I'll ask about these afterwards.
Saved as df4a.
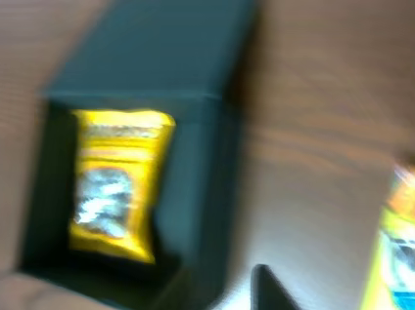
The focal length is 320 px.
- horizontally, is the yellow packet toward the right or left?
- Left
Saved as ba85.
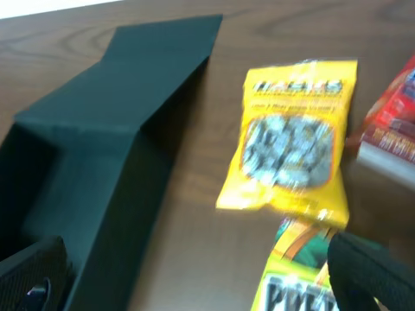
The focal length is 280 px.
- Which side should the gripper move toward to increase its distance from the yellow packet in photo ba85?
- Left
